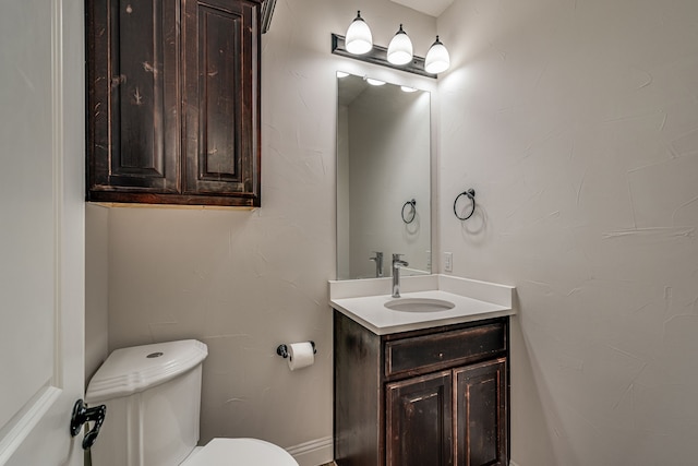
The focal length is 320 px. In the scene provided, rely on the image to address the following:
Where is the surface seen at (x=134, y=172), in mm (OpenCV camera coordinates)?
(-741, -207, 1109)

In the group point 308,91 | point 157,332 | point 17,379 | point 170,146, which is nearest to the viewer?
point 17,379

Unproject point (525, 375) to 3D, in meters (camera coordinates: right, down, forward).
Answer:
(0.85, 0.69, 1.55)

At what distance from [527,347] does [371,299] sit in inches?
31.5

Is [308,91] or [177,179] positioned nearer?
[177,179]

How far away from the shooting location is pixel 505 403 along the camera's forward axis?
1.60m

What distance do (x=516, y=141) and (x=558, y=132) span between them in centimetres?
20

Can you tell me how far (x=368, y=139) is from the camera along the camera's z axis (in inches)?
75.5

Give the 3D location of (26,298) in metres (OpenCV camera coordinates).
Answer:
(-0.47, 0.09, 0.46)

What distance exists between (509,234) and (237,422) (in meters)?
1.65

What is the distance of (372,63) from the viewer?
190 cm

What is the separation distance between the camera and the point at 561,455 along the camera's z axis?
55.1 inches

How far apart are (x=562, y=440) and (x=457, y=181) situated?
1.35 m

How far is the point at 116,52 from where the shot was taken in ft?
3.55

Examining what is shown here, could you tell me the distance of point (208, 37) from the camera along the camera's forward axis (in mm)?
1213

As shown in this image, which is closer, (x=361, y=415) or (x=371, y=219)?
(x=361, y=415)

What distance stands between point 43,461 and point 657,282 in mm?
1652

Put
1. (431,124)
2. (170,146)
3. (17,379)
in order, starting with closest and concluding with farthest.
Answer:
1. (17,379)
2. (170,146)
3. (431,124)

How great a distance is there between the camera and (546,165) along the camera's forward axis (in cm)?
143

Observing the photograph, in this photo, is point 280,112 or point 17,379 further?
point 280,112

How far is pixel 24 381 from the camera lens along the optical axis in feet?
1.49

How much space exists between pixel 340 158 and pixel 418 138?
584mm

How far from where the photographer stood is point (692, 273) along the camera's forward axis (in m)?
1.02
